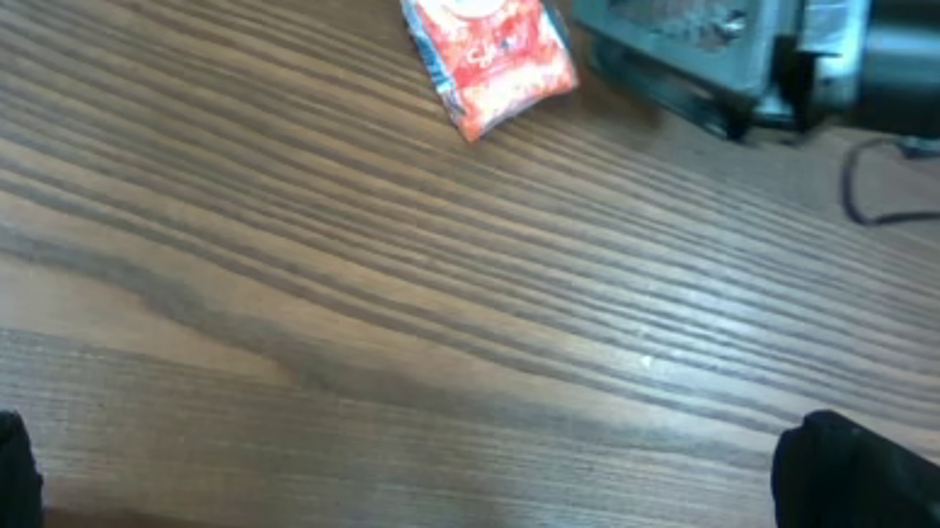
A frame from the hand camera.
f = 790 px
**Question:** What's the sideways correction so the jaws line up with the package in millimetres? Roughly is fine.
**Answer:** 31 mm to the right

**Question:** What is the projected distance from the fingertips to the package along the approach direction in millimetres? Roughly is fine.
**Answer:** 251 mm

